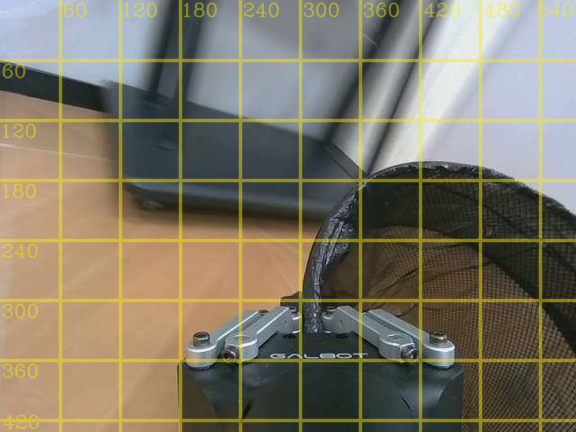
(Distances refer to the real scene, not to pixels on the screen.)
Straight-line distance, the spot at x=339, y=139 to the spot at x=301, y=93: 18.6 cm.
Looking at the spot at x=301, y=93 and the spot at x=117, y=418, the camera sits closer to the spot at x=117, y=418.
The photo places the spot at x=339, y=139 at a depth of 112.6 cm.
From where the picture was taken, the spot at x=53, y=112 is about 74.8 cm away.
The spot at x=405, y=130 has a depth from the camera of 117.8 cm.
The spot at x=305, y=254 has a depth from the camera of 72.0 cm.
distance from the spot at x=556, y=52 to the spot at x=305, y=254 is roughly 97.7 cm
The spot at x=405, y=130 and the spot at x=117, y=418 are 112.1 cm apart.
